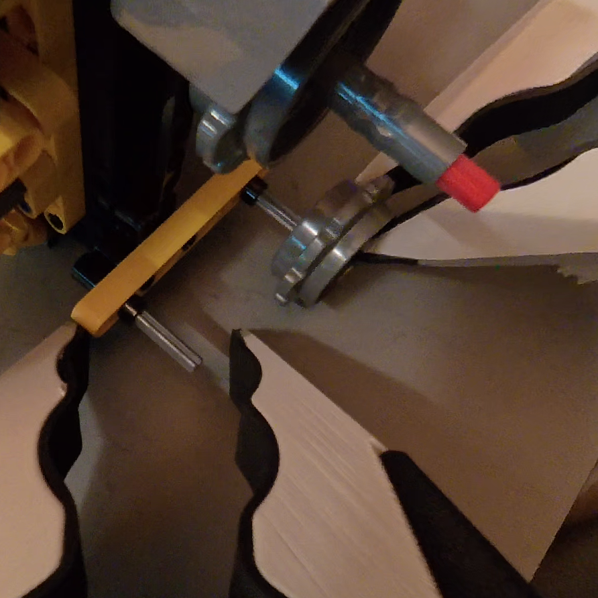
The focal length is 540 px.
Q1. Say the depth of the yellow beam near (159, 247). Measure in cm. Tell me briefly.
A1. I'd estimate 13.4 cm.

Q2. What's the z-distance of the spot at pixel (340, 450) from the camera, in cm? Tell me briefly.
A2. It's 9.4 cm away.

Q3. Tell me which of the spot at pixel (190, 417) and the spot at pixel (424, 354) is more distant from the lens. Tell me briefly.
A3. The spot at pixel (424, 354) sits farther back.

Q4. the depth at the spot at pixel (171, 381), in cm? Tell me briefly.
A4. It's roughly 14.7 cm from the lens.

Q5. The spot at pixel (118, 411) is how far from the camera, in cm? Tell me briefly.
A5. It's about 13.9 cm away.

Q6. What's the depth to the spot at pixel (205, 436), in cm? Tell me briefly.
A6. 14.5 cm, roughly.

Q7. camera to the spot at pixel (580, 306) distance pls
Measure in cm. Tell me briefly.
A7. Roughly 20.7 cm.

